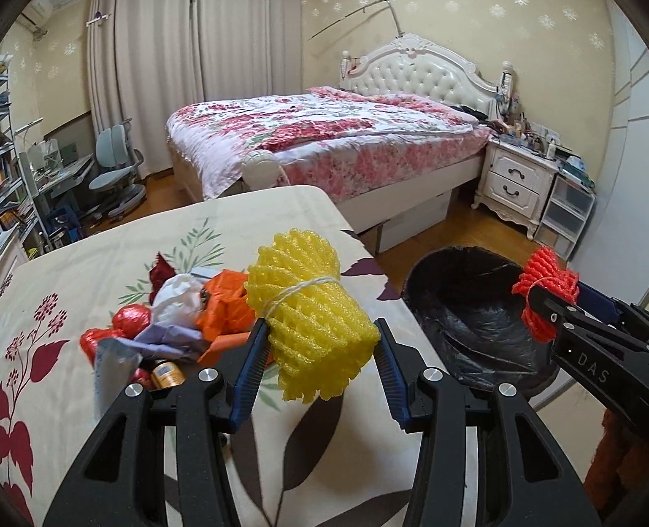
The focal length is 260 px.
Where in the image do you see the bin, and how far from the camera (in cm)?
[469, 322], 39.5 cm

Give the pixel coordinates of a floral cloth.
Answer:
[68,284]

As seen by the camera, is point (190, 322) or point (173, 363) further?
point (190, 322)

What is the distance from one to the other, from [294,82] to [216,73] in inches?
41.05

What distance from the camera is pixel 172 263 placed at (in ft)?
0.87

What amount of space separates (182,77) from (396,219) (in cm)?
255.4

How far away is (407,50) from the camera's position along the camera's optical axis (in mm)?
1729

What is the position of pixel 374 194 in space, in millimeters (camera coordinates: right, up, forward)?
(188, 256, 938)

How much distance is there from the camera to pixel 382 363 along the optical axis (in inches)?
3.71

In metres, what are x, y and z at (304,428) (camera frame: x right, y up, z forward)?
(-0.013, -0.105, 0.142)

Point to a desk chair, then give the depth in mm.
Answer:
[114,174], 1604 mm

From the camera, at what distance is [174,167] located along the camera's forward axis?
188.2 cm

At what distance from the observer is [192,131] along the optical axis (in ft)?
3.27

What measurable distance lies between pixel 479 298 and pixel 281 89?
3240 millimetres

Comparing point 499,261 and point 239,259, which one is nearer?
point 239,259

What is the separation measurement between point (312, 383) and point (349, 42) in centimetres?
335.1

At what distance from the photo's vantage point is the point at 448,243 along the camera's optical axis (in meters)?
1.37

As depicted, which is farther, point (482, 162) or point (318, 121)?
point (482, 162)

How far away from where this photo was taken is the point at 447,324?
15.18 inches

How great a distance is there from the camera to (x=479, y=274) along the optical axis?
0.40 meters
